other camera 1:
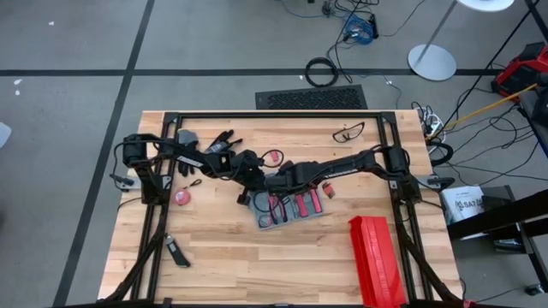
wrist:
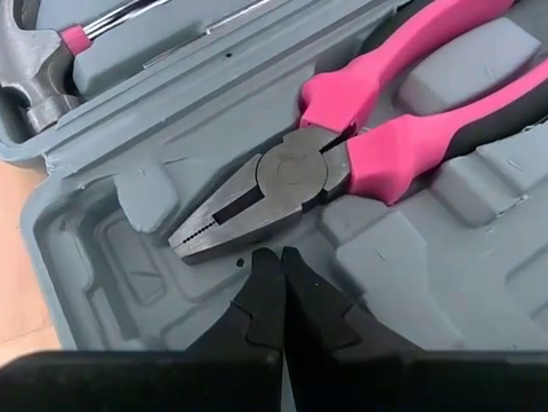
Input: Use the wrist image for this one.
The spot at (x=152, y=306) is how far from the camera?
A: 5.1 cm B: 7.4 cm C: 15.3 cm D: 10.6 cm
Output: D
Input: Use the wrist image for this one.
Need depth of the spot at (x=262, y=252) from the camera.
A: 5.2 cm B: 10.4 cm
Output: B
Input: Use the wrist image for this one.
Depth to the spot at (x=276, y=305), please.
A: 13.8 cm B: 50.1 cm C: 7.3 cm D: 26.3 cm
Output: C
